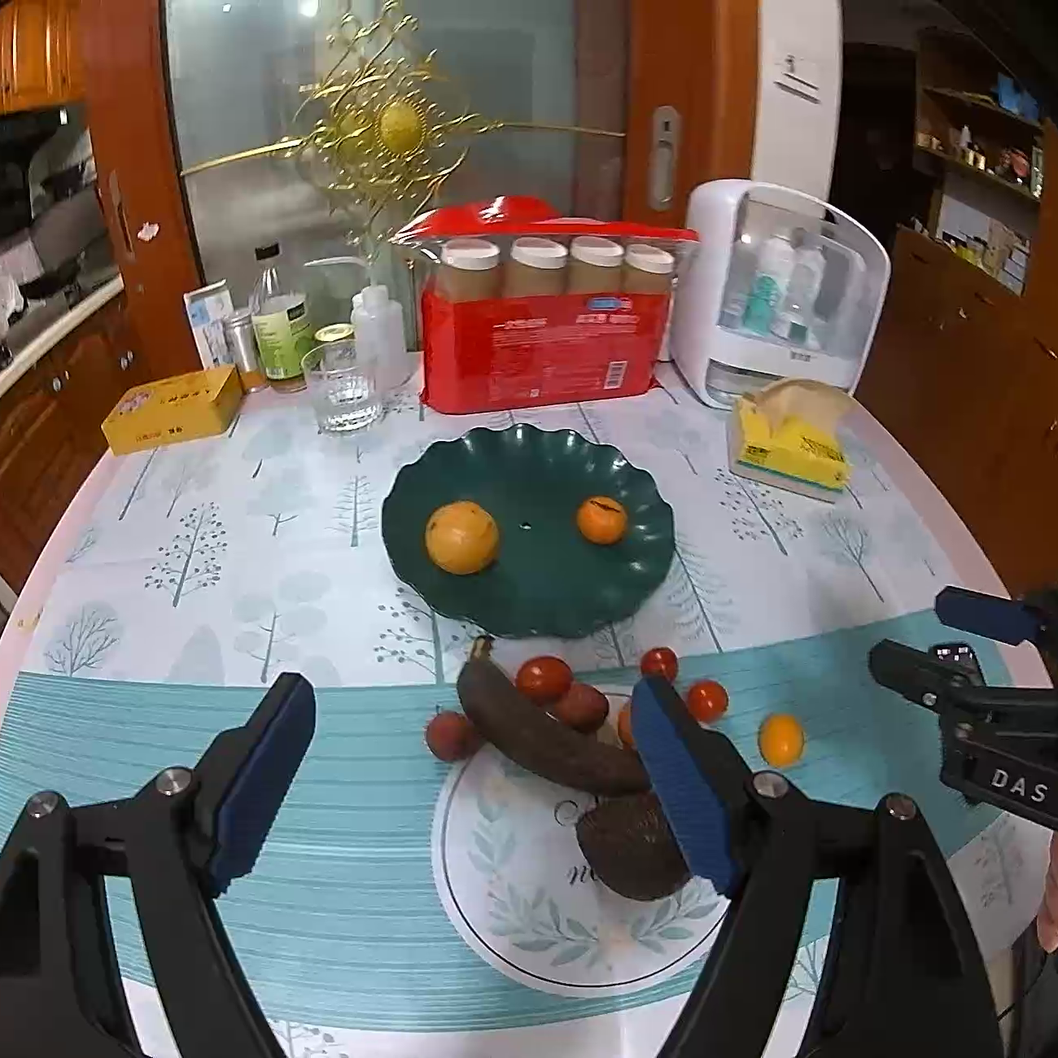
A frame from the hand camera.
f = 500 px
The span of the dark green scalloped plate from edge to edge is 9.3in.
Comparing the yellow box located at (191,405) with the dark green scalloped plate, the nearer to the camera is the dark green scalloped plate.
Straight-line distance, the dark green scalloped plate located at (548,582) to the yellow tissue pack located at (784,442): 11.7in.
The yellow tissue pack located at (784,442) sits 16.8in from the camera.
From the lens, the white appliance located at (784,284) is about 18.9in away.
